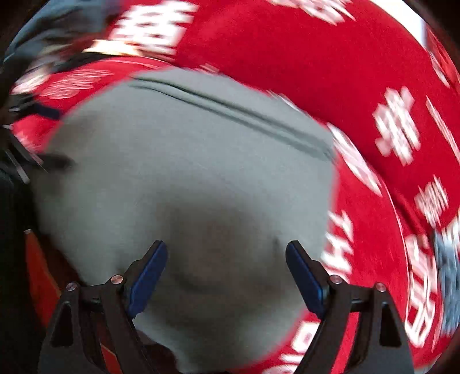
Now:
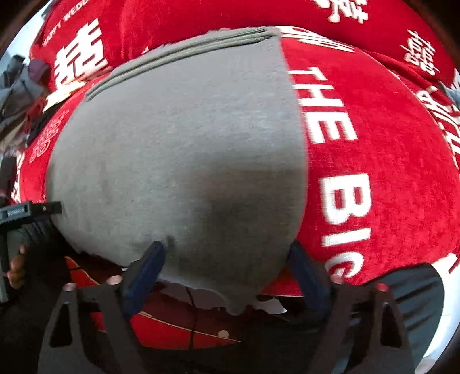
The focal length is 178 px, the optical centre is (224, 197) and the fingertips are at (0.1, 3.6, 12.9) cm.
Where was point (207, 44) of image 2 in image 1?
[276, 128]
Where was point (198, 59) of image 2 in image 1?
[261, 138]
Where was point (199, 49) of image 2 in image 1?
[268, 128]
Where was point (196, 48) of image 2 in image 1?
[265, 124]
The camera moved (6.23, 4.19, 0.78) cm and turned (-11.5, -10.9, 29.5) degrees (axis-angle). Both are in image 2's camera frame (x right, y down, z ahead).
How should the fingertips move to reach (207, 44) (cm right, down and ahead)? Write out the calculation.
Same point in image 1: (276, 128)
Lens distortion: too large to triangulate
Estimated depth ≈ 17.8 cm
Right of the camera ≈ -2.4 cm
Down from the camera ≈ -21.0 cm
From the fingertips = (right, down, depth) − fingertips = (-2.4, -21.0, 17.8) − (0.1, 3.6, 12.9) = (-2.5, -24.6, 4.9) cm
Between the fingers? no
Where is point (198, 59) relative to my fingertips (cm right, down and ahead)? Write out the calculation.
Same point in image 1: (261, 138)
Lens distortion: too large to triangulate
Estimated depth ≈ 16.9 cm
Right of the camera ≈ -3.2 cm
Down from the camera ≈ -16.9 cm
From the fingertips = (right, down, depth) − fingertips = (-3.2, -16.9, 16.9) − (0.1, 3.6, 12.9) = (-3.3, -20.5, 4.0) cm
Between the fingers? no
